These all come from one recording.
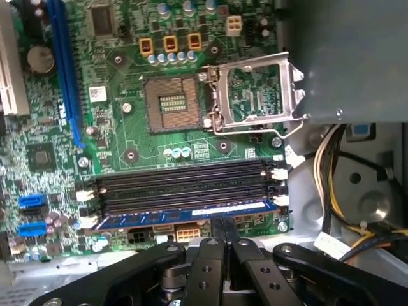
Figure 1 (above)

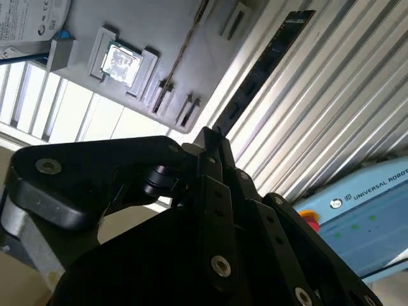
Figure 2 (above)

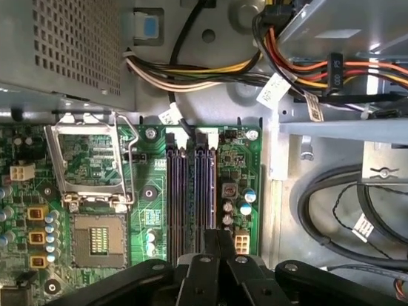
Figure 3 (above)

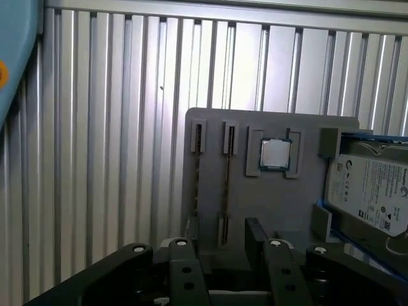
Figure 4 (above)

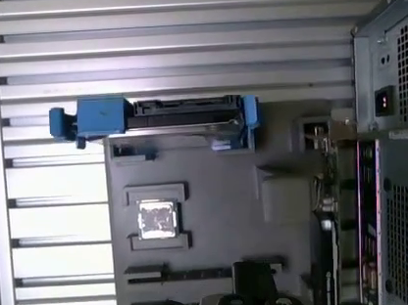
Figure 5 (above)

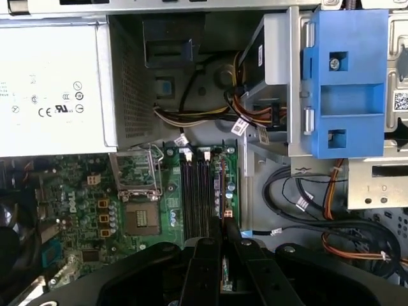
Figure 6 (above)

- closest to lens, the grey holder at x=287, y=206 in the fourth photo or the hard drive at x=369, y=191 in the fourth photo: the hard drive
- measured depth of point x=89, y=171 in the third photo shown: 0.210 metres
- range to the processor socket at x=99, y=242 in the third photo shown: 0.215 metres
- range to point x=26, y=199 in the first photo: 0.199 metres
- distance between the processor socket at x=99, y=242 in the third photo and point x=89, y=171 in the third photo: 0.054 metres
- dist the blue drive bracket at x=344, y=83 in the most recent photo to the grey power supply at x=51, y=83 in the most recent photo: 0.172 metres
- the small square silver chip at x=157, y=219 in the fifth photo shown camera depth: 0.356 metres
